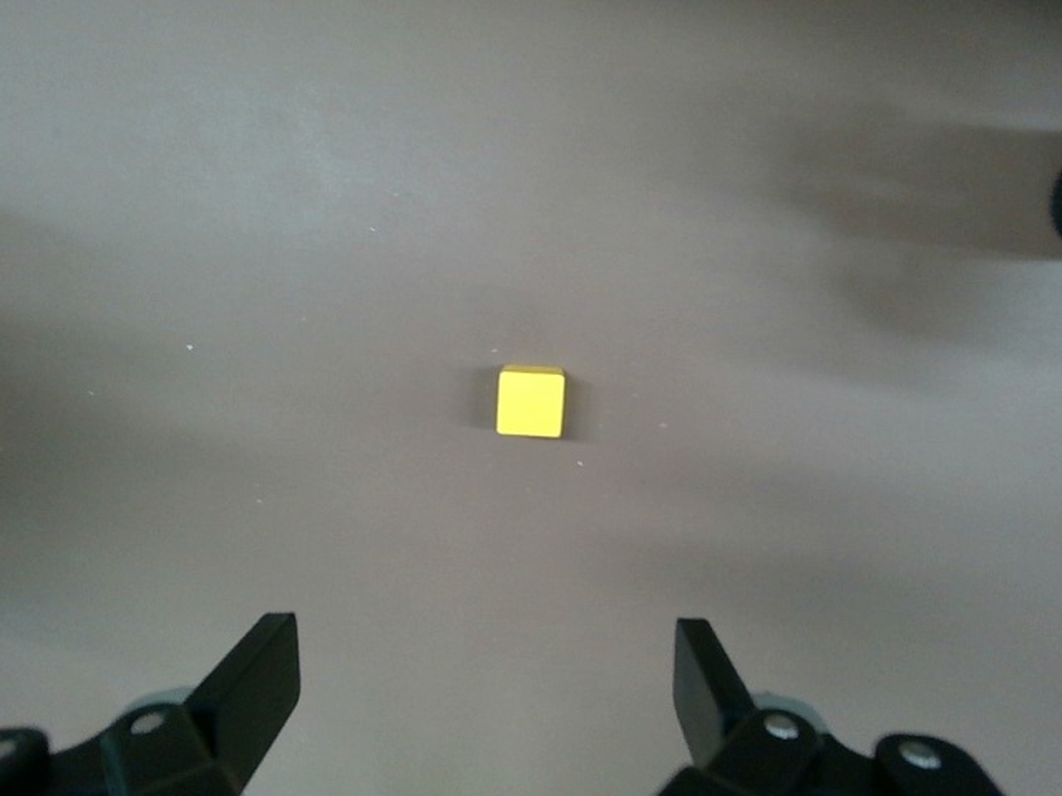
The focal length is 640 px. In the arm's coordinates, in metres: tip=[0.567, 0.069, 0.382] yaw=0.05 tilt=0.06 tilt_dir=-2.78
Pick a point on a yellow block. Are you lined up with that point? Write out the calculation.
Yellow block: pixel (528, 390)
Going straight down, the gripper lands at: (544, 417)
Gap right in the picture ≈ -0.012 m
Gap up in the picture ≈ 0.022 m
Picture right, in the arm's axes = (cos(yaw), sin(yaw)) = (cos(0.05), sin(0.05)) = (0.999, 0.050)
Picture up, in the arm's axes = (-sin(yaw), cos(yaw)) = (-0.050, 0.999)
Move = gap right × picture right + gap up × picture up = -0.012 × (0.999, 0.050) + 0.022 × (-0.050, 0.999) = (-0.013, 0.021) m
Goal = tip + move = (0.567, 0.069) + (-0.013, 0.021) = (0.554, 0.090) m
Length of the move = √((-0.013)² + 0.021²) = 0.025 m
Lined up (within 0.02 m)? 0.025 ≥ 0.02, so no
